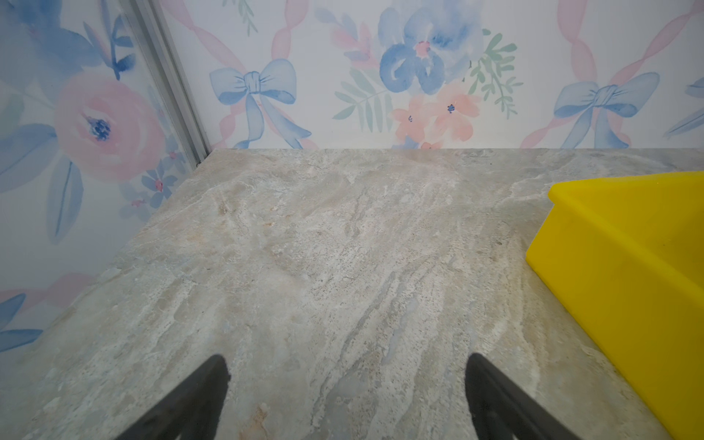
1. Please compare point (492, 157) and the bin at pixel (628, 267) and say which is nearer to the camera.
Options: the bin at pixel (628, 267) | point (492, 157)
the bin at pixel (628, 267)
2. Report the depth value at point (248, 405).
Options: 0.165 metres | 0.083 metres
0.165 metres
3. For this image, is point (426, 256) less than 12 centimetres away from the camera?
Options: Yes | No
No
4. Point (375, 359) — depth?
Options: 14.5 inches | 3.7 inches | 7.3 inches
7.3 inches
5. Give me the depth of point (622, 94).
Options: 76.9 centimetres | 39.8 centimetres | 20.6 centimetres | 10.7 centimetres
39.8 centimetres
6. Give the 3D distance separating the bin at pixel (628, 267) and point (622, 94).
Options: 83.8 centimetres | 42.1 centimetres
42.1 centimetres
